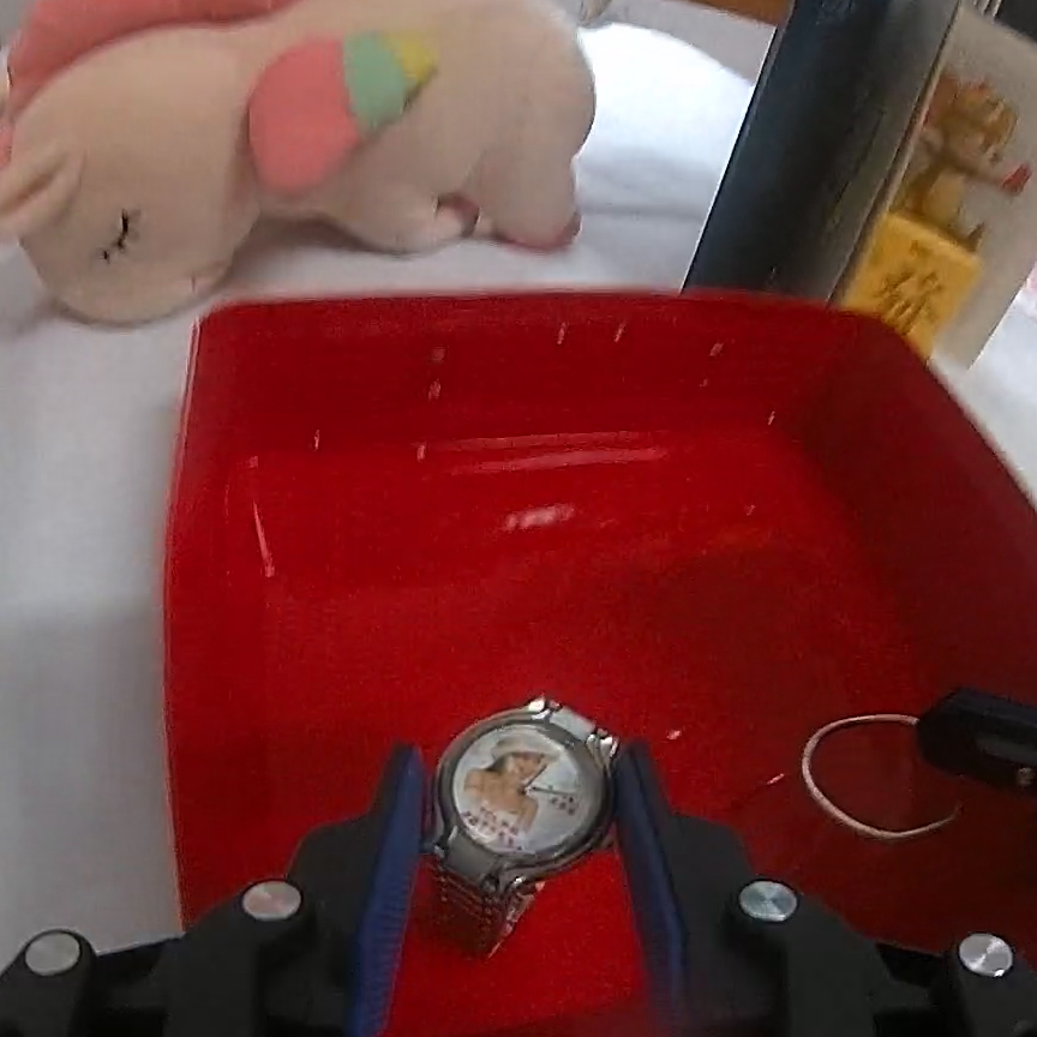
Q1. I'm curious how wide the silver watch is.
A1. 4 cm

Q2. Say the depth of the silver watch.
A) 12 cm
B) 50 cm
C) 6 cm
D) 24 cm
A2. A)

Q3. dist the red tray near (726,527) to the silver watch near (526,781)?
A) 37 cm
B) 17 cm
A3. B)

